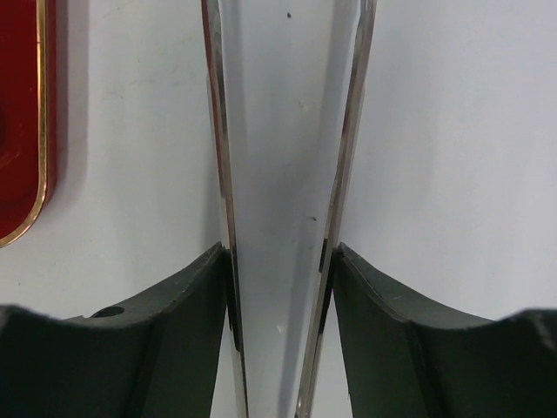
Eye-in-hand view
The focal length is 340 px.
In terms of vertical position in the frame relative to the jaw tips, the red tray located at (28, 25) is further up.
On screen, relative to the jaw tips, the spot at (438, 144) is higher.
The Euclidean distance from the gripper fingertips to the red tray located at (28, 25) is 5.3 in.
